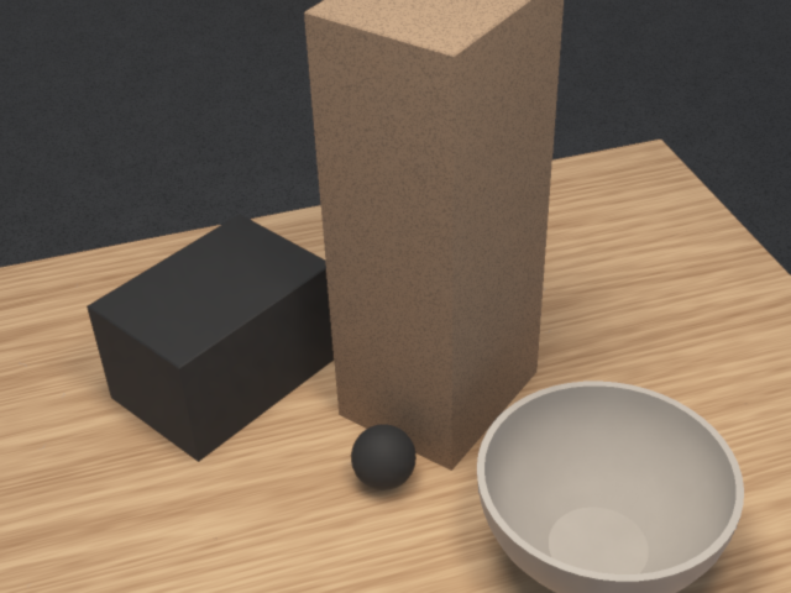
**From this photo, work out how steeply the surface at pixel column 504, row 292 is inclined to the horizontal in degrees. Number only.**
90

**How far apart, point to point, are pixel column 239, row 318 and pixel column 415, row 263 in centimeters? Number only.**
12.4

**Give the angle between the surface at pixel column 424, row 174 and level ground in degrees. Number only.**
90

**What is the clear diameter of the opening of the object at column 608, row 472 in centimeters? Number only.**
12.2

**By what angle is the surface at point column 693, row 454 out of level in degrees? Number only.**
71

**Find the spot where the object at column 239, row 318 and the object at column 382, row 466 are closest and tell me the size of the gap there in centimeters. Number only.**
7.2

